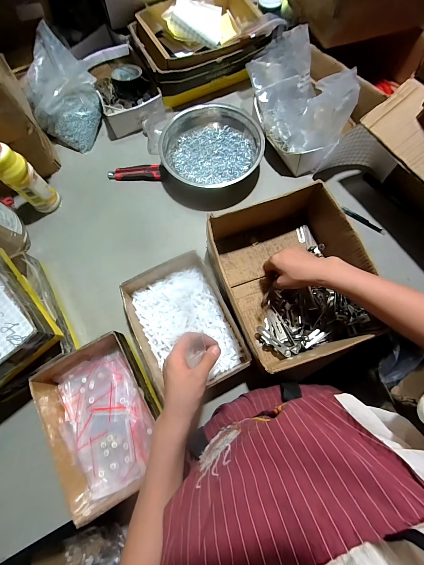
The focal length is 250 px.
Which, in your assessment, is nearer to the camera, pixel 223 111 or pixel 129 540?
pixel 129 540

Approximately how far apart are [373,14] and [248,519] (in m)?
0.928

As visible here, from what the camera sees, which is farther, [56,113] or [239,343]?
[56,113]

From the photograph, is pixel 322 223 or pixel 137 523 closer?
pixel 137 523

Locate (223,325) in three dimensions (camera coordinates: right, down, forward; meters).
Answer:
(0.024, 0.089, 0.523)

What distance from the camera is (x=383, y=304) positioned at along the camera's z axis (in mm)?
367

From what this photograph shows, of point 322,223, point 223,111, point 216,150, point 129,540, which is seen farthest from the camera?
point 216,150

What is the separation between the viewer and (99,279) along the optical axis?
60.9cm

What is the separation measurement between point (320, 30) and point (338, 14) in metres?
0.059

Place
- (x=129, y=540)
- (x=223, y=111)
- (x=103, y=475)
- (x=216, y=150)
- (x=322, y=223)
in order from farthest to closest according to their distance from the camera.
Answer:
(x=216, y=150) > (x=223, y=111) > (x=322, y=223) > (x=103, y=475) > (x=129, y=540)

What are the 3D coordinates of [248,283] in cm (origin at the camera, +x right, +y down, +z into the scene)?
(8.3, 0.3, 57.4)

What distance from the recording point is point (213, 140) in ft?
2.225

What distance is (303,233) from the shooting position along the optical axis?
599mm

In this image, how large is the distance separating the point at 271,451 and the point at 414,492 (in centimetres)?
10.8

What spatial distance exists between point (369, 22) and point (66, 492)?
1118 millimetres

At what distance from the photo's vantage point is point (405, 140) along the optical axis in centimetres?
49.0

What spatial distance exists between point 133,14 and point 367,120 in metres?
0.650

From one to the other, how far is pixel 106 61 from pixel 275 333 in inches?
34.94

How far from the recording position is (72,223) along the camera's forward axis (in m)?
0.655

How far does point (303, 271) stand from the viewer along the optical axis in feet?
1.415

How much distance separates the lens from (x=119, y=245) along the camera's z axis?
2.156 feet

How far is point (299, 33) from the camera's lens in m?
0.538

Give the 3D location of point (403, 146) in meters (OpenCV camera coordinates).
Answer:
(0.369, -0.262, 0.491)
